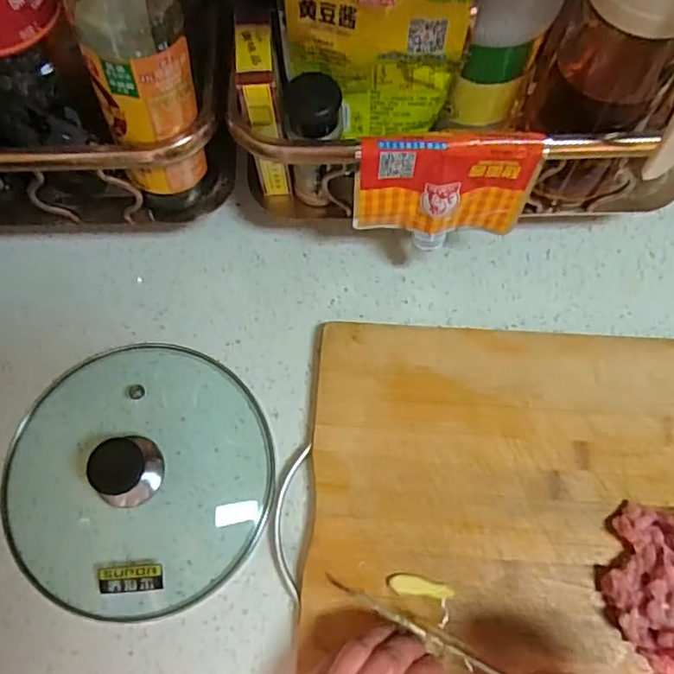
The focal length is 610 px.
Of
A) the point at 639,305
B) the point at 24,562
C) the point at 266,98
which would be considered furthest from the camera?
the point at 639,305

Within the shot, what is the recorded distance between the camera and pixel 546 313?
0.502 meters

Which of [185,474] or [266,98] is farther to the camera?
[185,474]

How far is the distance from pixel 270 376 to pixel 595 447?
0.253m

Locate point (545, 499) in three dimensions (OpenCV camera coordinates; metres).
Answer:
(0.152, 0.118, 0.442)

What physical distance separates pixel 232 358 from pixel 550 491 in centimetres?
26.4

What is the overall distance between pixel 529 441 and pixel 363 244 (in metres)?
0.211

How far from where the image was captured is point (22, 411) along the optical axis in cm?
48.5

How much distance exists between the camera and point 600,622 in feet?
1.354

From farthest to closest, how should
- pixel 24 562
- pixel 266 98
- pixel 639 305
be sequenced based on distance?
pixel 639 305 → pixel 24 562 → pixel 266 98

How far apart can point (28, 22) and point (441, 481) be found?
15.37 inches

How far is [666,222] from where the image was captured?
52.7cm

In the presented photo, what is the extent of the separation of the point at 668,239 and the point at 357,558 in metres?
0.372

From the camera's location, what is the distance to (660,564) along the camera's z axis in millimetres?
403

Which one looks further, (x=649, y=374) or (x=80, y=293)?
(x=80, y=293)

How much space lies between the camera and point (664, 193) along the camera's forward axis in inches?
18.96

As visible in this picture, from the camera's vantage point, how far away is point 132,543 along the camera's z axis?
1.480ft

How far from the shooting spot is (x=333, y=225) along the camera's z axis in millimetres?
533

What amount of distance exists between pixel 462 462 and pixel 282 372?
0.514 ft

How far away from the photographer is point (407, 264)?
520 mm

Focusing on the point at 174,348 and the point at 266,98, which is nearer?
the point at 266,98

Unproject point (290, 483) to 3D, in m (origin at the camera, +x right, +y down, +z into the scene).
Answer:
(-0.035, 0.111, 0.461)

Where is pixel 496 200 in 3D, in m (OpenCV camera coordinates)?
(0.113, -0.096, 0.432)
